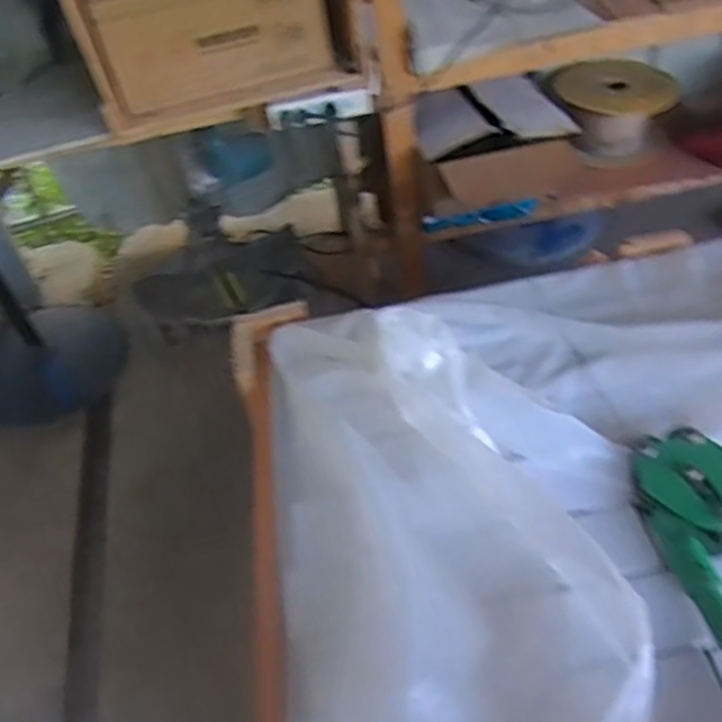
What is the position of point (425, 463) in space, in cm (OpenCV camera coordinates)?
(6.2, 9.9, 71.0)

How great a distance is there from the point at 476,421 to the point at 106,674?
1.069 m

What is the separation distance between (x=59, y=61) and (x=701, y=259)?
1373 millimetres

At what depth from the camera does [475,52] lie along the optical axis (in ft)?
5.060

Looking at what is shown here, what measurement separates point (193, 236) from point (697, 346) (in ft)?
5.544

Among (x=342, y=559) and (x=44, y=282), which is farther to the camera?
(x=44, y=282)

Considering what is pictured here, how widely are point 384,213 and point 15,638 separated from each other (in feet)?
4.806

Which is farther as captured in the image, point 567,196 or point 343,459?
point 567,196

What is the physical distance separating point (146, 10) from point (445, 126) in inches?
25.73

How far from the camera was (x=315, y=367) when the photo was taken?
0.820 metres

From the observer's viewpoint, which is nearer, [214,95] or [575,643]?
[575,643]

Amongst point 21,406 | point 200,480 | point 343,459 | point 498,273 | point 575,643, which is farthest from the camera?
point 498,273

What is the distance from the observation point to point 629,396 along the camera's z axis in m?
0.758

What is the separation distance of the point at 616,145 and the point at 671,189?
0.662 ft

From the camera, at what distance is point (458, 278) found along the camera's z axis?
7.188 feet

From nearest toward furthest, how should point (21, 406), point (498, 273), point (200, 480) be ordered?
1. point (200, 480)
2. point (21, 406)
3. point (498, 273)

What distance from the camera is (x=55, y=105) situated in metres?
1.617

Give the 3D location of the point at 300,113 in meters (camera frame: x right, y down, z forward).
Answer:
(-0.125, -0.515, 1.527)

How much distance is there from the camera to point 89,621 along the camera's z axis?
1.455 meters

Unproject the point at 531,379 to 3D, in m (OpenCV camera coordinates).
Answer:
(0.183, 0.020, 0.789)

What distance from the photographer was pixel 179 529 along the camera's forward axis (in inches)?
61.97

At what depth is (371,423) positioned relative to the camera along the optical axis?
2.419 feet

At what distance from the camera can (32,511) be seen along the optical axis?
1.819m
